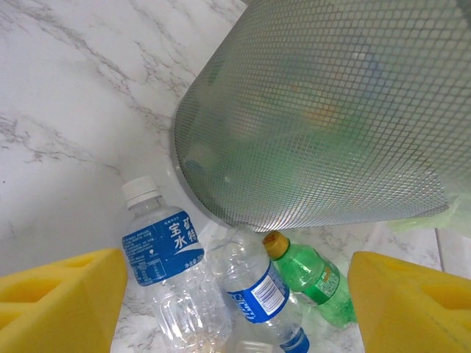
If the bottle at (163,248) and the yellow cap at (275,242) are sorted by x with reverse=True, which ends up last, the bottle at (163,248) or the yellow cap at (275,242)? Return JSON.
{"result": "the bottle"}
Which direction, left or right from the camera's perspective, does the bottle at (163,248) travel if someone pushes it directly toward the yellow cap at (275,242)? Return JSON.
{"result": "right"}
